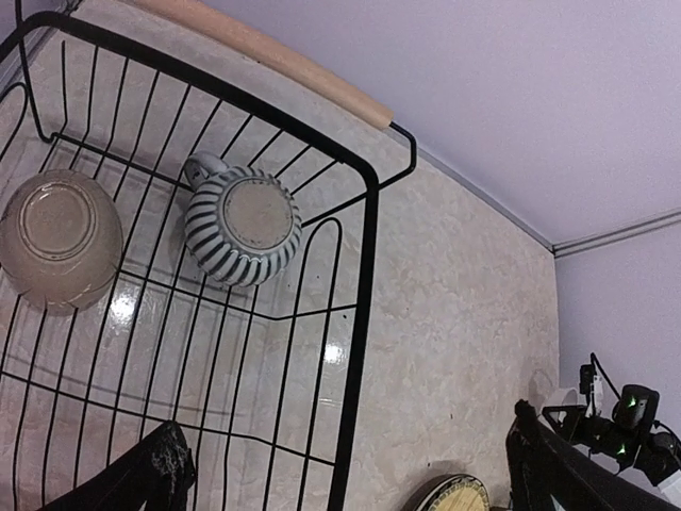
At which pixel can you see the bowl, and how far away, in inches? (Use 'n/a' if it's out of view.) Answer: (59,240), 8.2 inches
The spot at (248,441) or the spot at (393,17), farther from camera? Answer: the spot at (393,17)
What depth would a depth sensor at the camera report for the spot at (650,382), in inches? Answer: 24.7 inches
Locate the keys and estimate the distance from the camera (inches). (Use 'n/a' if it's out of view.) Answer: n/a
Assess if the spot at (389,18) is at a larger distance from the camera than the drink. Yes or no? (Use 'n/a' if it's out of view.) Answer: n/a
